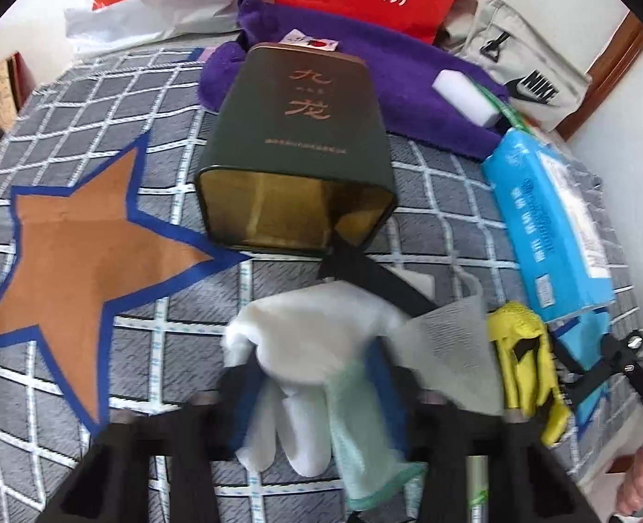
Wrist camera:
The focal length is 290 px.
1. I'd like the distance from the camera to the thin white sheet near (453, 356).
around 11.2 cm
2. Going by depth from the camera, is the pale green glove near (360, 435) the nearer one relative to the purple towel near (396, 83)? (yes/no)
yes
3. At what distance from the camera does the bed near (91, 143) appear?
around 14.9 cm
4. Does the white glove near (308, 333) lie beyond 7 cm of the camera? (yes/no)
yes
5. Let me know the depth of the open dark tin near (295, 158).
around 9.8 cm
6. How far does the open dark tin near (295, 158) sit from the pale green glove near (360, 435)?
around 10.7 cm
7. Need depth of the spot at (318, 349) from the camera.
around 10.6 cm
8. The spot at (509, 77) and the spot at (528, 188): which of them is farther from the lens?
the spot at (509, 77)
